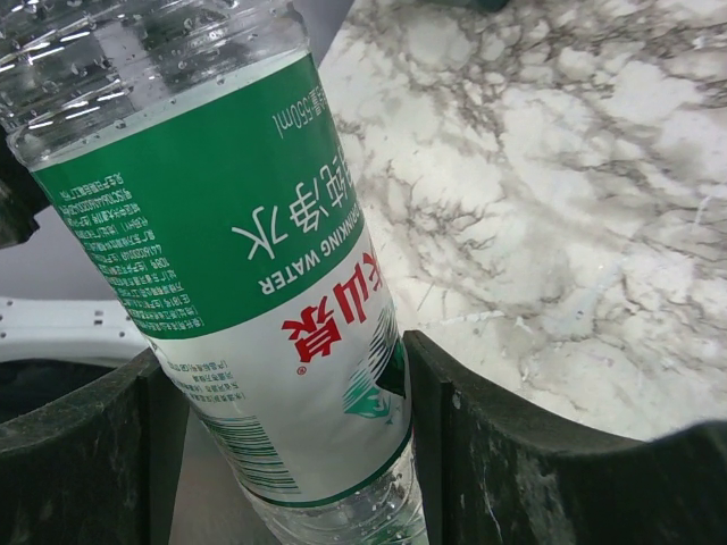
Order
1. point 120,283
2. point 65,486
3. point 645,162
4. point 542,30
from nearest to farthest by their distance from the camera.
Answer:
point 65,486
point 120,283
point 645,162
point 542,30

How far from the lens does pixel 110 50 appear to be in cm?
7.1

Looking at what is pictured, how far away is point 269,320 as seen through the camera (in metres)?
0.091

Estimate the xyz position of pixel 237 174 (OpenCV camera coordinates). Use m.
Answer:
(-0.021, -0.016, 0.079)

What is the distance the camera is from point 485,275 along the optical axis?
0.423m

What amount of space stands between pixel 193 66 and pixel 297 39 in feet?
0.072

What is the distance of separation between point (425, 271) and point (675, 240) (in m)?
0.200

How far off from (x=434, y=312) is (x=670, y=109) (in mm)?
229

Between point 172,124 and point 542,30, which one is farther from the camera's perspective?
point 542,30

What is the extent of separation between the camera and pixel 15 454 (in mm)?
55

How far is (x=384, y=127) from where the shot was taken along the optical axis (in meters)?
0.565

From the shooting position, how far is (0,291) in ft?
2.233

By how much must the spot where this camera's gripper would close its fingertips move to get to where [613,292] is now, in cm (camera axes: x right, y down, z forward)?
(18.9, -0.6, 20.0)

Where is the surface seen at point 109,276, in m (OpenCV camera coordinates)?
(-0.048, 0.001, 0.089)

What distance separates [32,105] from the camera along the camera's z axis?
73 millimetres

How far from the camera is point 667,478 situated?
0.043m

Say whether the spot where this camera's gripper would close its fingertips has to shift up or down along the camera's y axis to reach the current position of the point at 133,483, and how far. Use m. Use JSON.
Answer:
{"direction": "down", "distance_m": 0.021}

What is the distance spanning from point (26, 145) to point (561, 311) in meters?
0.357

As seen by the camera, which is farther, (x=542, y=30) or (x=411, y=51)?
(x=411, y=51)

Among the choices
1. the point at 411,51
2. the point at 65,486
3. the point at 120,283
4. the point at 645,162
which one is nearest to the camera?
the point at 65,486

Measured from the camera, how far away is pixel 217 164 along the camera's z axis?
7.7 centimetres

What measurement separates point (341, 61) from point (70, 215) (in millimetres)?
646

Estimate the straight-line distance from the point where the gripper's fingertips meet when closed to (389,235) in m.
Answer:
0.378

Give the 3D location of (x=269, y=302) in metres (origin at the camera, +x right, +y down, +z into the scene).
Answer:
(-0.017, 0.006, 0.089)

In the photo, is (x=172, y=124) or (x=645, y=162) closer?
(x=172, y=124)

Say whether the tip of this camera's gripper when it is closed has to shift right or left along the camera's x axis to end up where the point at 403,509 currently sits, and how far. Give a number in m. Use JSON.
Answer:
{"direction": "right", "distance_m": 0.030}

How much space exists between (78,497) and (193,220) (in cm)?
4.6
